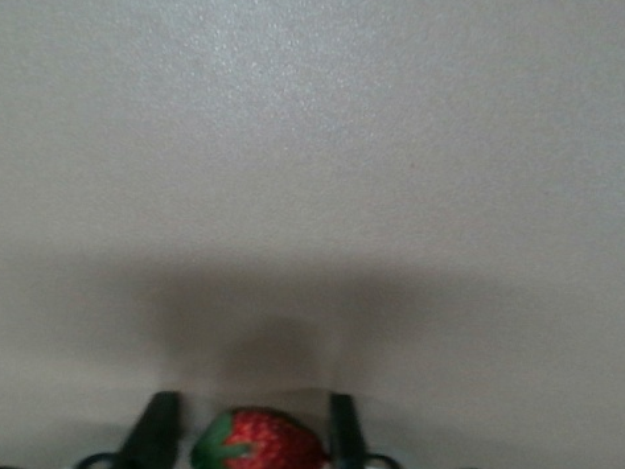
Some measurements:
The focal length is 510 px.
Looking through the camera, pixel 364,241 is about 14.9 cm away.
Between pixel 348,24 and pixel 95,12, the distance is 7.0 cm.
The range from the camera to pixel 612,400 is 16.0 cm.
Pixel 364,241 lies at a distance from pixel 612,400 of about 9.1 cm.
